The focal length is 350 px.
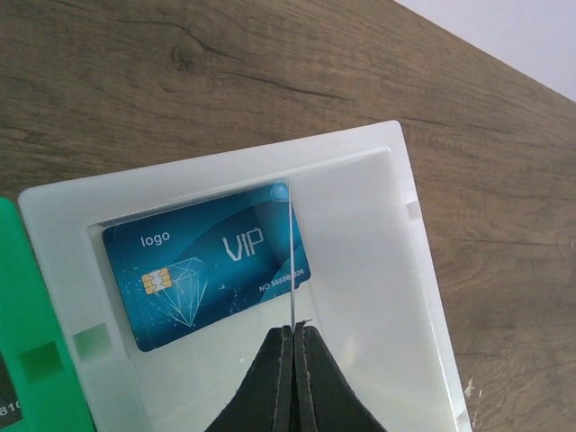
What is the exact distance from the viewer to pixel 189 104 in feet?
0.560

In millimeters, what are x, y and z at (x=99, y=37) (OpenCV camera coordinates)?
(-83, -79, 151)

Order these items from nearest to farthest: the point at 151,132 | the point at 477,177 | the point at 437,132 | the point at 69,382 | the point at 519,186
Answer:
the point at 69,382
the point at 151,132
the point at 437,132
the point at 477,177
the point at 519,186

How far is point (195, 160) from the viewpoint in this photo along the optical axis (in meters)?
0.091

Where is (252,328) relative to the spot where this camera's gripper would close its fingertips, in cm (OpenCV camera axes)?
(-2.0, 2.0, 8.2)

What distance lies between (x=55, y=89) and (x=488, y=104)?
321 millimetres

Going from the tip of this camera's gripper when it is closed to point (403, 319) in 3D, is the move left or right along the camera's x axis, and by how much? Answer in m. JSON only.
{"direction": "right", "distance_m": 0.046}

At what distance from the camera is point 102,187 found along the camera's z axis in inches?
3.11

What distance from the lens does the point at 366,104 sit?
23.2 cm

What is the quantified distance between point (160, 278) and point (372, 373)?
11.2 centimetres

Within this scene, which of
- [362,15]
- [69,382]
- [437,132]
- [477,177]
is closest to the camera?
[69,382]

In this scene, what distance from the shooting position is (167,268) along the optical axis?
14.6cm

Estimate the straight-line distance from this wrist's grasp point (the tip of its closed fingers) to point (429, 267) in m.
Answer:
0.071

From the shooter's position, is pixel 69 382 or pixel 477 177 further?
pixel 477 177

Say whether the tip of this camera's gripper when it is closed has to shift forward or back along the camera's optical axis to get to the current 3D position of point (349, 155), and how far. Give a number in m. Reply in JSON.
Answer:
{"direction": "forward", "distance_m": 0.026}

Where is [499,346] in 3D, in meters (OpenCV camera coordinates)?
(0.178, 0.109, 0.299)

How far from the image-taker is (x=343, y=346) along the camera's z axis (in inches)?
7.34

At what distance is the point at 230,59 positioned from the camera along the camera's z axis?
0.183 metres

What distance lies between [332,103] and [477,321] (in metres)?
0.210

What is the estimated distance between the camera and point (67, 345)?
74 mm

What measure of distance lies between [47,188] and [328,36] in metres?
0.195

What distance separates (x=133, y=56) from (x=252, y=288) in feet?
0.391

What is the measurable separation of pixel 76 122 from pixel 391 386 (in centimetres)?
18.2

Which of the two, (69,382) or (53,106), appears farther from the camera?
(53,106)

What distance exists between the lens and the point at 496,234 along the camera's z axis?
0.304 meters

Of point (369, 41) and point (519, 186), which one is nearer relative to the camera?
point (369, 41)

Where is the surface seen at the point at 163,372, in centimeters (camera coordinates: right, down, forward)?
(-5.6, 6.7, 15.4)
